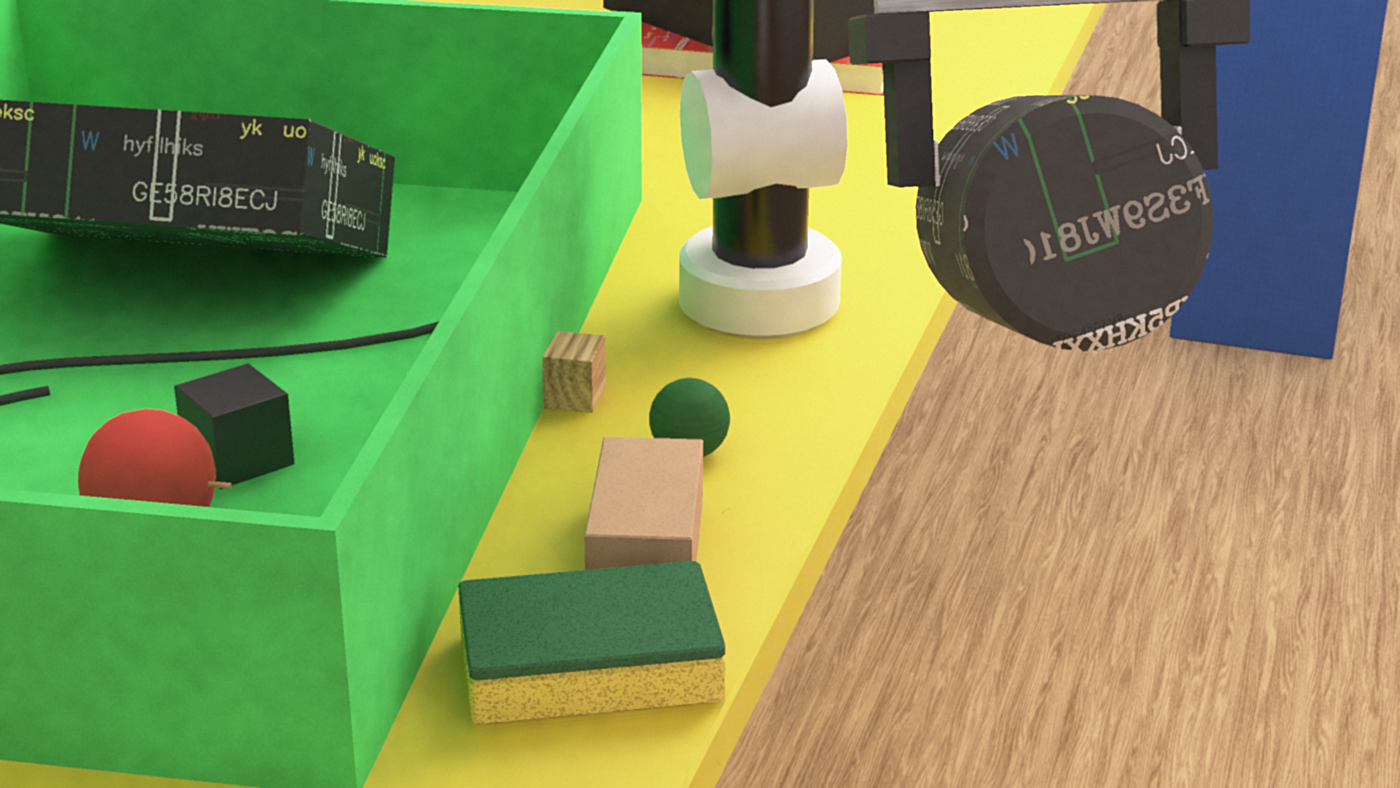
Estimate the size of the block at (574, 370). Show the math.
Physical size: about 4.0 cm
Opposite edges: (574, 333), (574, 410)
Apparent size = 410 - 333 = 77 px
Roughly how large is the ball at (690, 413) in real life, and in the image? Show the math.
Physical size: about 3.9 cm
Opposite edges: (654, 399), (728, 428)
Apparent size = sqrt((728 - 654)^2 + (428 - 399)^2) = 79 px
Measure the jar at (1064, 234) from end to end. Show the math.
Physical size: about 8.8 cm
Opposite edges: (1064, 95), (1064, 349)
Apparent size = 349 - 95 = 254 px
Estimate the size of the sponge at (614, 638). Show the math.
Physical size: about 10.4 cm
Opposite edges: (463, 653), (720, 629)
Apparent size = sqrt((720 - 463)^2 + (653 - 629)^2) = 258 px
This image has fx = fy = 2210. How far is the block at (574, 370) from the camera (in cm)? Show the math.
Depth = focal length * physical size / apparent size = 2210 * 4.0 / 77 = 114.8 cm
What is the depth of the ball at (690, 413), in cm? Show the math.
Depth = focal length * physical size / apparent size = 2210 * 3.9 / 79 = 109.1 cm
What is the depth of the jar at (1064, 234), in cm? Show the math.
Depth = focal length * physical size / apparent size = 2210 * 8.8 / 254 = 76.6 cm
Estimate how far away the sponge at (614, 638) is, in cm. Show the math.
Depth = focal length * physical size / apparent size = 2210 * 10.4 / 258 = 89.1 cm
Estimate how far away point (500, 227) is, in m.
1.035
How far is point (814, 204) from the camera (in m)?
1.368
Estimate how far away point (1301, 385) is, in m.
3.053
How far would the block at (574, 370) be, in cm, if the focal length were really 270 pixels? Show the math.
Depth = focal length * physical size / apparent size = 270 * 4.0 / 77 = 14.0 cm
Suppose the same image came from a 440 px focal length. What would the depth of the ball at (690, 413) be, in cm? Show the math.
Depth = focal length * physical size / apparent size = 440 * 3.9 / 79 = 21.7 cm
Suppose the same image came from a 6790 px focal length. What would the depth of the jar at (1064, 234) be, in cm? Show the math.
Depth = focal length * physical size / apparent size = 6790 * 8.8 / 254 = 235.2 cm
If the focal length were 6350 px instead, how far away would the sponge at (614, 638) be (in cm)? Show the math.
Depth = focal length * physical size / apparent size = 6350 * 10.4 / 258 = 256.0 cm
